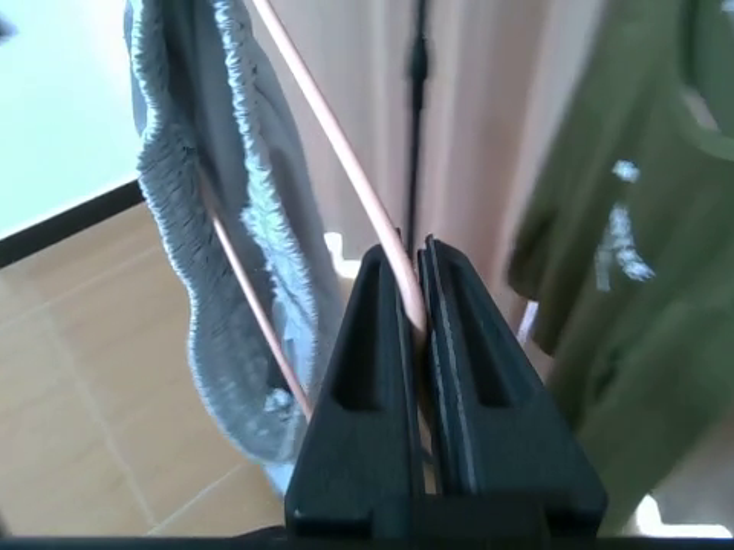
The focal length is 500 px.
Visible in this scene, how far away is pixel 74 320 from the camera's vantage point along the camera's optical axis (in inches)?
55.54

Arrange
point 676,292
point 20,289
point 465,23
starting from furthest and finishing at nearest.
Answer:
point 20,289 → point 465,23 → point 676,292

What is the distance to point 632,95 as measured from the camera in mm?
434

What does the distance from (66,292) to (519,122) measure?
4.529 ft

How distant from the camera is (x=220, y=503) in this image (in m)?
1.039

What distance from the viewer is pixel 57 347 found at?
134.9 cm

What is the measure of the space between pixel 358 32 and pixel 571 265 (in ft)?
1.790

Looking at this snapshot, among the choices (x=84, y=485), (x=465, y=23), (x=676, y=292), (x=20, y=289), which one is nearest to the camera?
(x=676, y=292)

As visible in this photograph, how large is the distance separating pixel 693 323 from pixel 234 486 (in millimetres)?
999

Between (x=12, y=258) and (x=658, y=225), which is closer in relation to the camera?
(x=658, y=225)

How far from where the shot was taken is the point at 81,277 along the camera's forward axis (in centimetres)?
152.0

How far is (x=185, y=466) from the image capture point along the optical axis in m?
1.098

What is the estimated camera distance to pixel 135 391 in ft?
4.066

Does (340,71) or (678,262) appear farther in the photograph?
(340,71)

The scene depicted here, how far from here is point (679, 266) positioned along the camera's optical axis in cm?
32.5

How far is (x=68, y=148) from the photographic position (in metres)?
1.606

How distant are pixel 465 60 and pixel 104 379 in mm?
1153

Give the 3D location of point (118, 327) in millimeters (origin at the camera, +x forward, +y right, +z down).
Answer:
(1379, -697, 148)

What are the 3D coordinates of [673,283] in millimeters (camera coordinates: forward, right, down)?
(330, 210, 6)

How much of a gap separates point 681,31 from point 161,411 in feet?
4.026

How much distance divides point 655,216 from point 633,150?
98 mm

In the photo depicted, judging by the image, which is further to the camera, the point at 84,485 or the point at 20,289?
the point at 20,289

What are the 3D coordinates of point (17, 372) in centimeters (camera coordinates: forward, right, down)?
(130.5, -93.1, 25.9)
